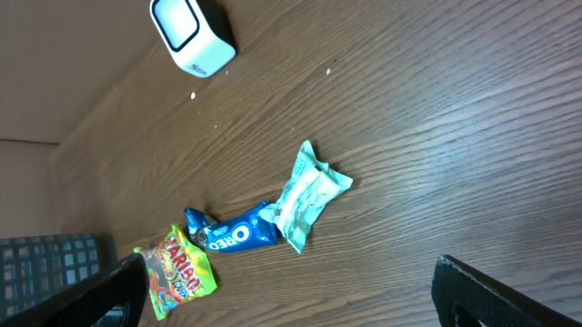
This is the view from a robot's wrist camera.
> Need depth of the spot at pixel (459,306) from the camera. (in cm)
about 8.0 cm
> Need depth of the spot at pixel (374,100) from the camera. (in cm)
about 34.0 cm
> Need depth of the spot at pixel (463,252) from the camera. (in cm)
about 28.6 cm
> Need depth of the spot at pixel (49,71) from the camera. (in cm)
about 62.3 cm
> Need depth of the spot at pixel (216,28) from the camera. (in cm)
about 43.9 cm
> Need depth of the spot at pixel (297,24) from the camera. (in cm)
about 40.2 cm
